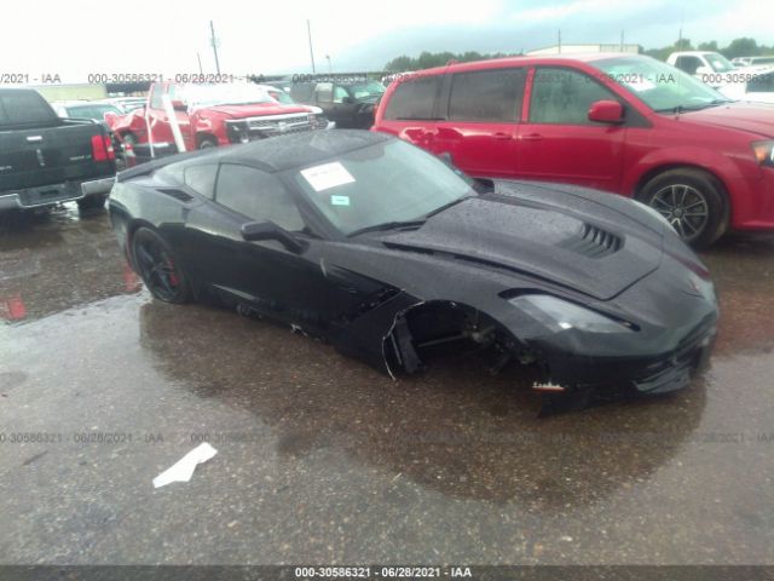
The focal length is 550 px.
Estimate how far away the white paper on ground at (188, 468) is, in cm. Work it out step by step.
Edge pixels: (155, 489), (212, 445)
True span ≈ 33.0 cm
Apparent span = √((212 - 155)² + (489 - 445)²) = 72 px
Distance from the camera = focal length · true span / apparent span = 550 · 33.0 / 72 = 252.1 cm
